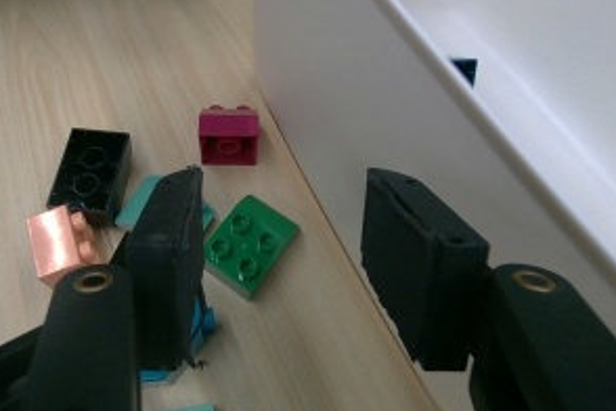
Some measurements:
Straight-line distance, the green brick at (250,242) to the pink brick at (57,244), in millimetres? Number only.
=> 89
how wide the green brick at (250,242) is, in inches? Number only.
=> 1.3
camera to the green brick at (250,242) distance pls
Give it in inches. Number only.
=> 8.7
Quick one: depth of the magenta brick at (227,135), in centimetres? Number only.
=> 23.6
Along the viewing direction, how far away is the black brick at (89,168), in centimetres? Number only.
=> 23.8
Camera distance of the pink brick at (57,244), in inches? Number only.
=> 8.1
